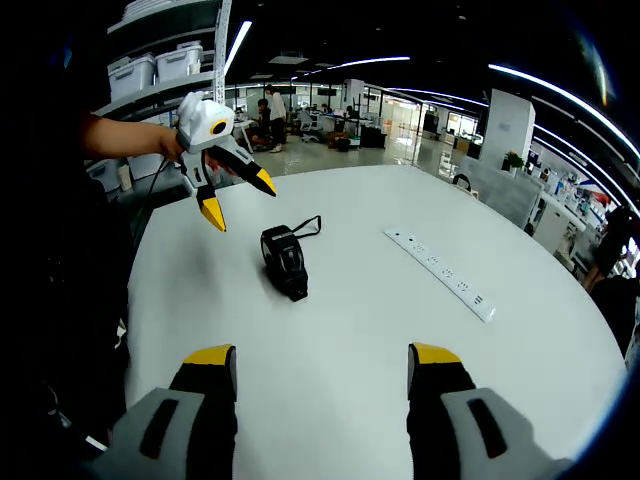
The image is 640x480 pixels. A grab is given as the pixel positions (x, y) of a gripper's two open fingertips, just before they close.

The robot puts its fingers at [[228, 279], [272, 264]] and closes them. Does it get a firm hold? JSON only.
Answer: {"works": false, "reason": "finger_hits_object"}

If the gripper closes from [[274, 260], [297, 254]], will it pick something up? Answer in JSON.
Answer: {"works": false, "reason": "too_narrow"}

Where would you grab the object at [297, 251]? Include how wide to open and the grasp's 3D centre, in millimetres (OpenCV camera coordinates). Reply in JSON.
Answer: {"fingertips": [[260, 265], [305, 244]], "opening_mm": 78, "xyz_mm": [-58, 11, 304]}

